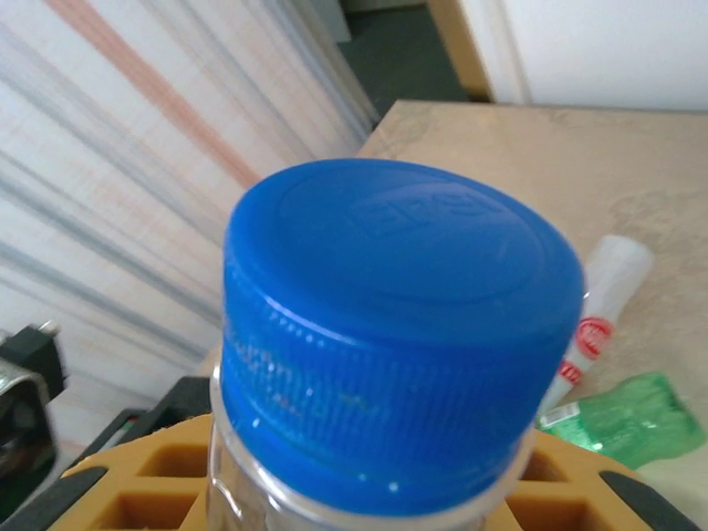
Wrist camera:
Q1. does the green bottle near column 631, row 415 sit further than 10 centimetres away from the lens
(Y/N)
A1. Y

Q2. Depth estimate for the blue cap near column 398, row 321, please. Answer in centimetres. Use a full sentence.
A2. The distance between the lens and the blue cap near column 398, row 321 is 4.7 centimetres.

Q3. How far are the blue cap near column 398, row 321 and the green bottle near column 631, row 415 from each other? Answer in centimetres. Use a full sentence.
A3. Going straight from the blue cap near column 398, row 321 to the green bottle near column 631, row 415 covers 36.9 centimetres.

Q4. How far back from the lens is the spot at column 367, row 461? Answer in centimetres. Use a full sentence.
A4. From where the picture was taken, the spot at column 367, row 461 is about 5.0 centimetres away.

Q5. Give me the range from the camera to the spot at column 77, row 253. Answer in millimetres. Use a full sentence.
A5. The depth of the spot at column 77, row 253 is 617 millimetres.

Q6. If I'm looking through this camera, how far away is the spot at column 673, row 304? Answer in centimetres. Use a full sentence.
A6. The z-distance from the camera to the spot at column 673, row 304 is 40.8 centimetres.

